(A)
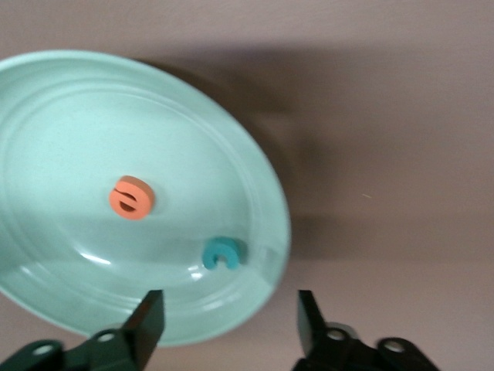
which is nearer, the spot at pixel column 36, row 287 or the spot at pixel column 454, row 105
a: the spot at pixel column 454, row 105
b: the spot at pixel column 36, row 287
a
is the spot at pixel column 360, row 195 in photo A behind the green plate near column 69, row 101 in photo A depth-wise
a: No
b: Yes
b
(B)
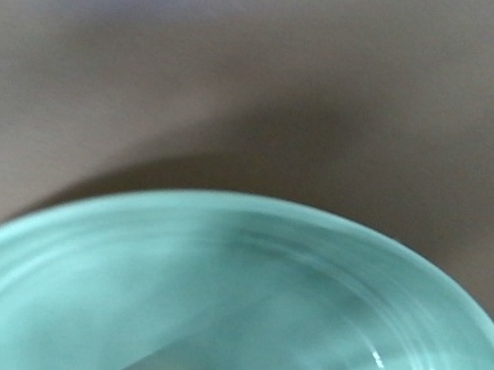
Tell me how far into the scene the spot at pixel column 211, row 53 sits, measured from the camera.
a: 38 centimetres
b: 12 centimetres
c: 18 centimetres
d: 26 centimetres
b
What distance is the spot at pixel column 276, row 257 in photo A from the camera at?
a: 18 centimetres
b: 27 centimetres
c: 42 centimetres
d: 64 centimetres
a
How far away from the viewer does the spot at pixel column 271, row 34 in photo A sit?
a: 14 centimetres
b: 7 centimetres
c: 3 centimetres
a
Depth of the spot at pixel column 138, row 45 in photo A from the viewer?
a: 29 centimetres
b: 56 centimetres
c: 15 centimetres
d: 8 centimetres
c
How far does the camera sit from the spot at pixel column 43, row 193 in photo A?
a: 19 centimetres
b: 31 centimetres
a
